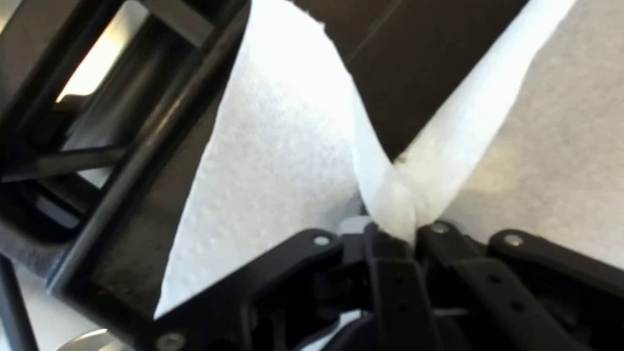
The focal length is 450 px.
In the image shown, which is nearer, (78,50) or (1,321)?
(78,50)

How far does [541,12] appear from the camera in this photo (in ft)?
0.480

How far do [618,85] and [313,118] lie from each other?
10.4 centimetres

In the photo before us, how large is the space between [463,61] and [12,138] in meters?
0.173

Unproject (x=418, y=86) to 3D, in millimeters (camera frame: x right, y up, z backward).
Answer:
(39, 33, -166)

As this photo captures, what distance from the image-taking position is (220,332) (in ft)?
0.293

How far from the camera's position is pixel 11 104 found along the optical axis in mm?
158

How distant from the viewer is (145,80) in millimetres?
227

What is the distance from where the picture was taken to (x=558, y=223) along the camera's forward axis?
159 mm

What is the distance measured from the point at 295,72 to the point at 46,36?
8.8 cm

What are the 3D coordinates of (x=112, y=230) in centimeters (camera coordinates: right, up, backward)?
(-7.5, -2.1, -16.8)

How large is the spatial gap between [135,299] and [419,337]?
0.133 metres

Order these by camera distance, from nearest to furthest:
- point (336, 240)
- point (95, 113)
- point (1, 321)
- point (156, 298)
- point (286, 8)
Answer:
1. point (336, 240)
2. point (286, 8)
3. point (156, 298)
4. point (1, 321)
5. point (95, 113)

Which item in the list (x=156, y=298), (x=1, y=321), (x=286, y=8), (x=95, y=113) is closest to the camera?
(x=286, y=8)

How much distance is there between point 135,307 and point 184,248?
41mm

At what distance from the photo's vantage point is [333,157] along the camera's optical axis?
155 mm

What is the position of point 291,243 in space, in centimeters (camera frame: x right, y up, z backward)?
(-0.6, -1.8, -12.1)

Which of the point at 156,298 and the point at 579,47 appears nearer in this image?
the point at 579,47

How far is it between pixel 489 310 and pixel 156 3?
0.519 feet

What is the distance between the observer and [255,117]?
0.506ft

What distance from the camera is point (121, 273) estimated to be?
0.175 meters

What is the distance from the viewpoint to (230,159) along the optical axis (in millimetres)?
156
